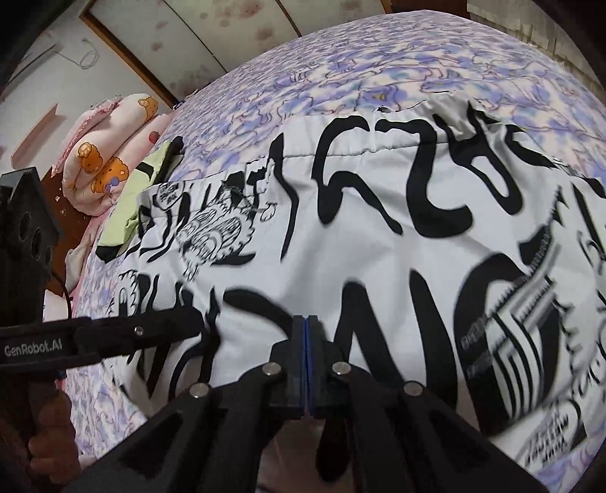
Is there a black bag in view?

No.

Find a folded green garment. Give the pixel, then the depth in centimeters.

(x=152, y=171), 45 cm

